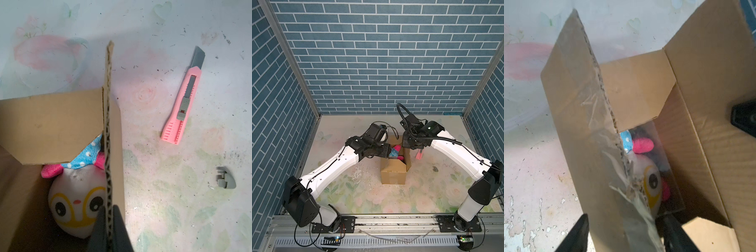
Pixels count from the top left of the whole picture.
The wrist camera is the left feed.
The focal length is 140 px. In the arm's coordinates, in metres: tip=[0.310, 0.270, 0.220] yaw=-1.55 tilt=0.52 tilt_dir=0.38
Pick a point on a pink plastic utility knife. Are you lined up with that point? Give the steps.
Pink plastic utility knife: at (184, 102)
Going straight down, the gripper lands at: (125, 159)
Gap right in the image: about 0.111 m
Gap up in the image: about 0.105 m
Image right, in the arm's axes = (cos(yaw), sin(yaw)) = (cos(-1.55), sin(-1.55)) = (0.021, -1.000)
Image up, in the arm's axes = (-sin(yaw), cos(yaw)) = (1.000, 0.021)
Move = gap right * image right + gap up * image up = 0.111 * (0.021, -1.000) + 0.105 * (1.000, 0.021) = (0.107, -0.109) m
New position = tip + move = (0.310, 0.270) + (0.107, -0.109) = (0.417, 0.161) m
Length of the move = sqrt(0.107^2 + (-0.109)^2) = 0.153 m
Lined up (within 0.02 m)? 0.153 >= 0.02, so no
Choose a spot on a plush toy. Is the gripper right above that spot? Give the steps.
Plush toy: at (76, 196)
Going straight down, the gripper lands at: (125, 159)
Gap right in the image: about -0.068 m
Gap up in the image: about -0.038 m
Image right, in the arm's axes = (cos(yaw), sin(yaw)) = (cos(-1.55), sin(-1.55)) = (0.021, -1.000)
Image up, in the arm's axes = (-sin(yaw), cos(yaw)) = (1.000, 0.021)
Move = gap right * image right + gap up * image up = -0.068 * (0.021, -1.000) + (-0.038) * (1.000, 0.021) = (-0.039, 0.067) m
New position = tip + move = (0.310, 0.270) + (-0.039, 0.067) = (0.271, 0.337) m
Length of the move = sqrt((-0.039)^2 + 0.067^2) = 0.078 m
Lined up (within 0.02 m)? 0.078 >= 0.02, so no
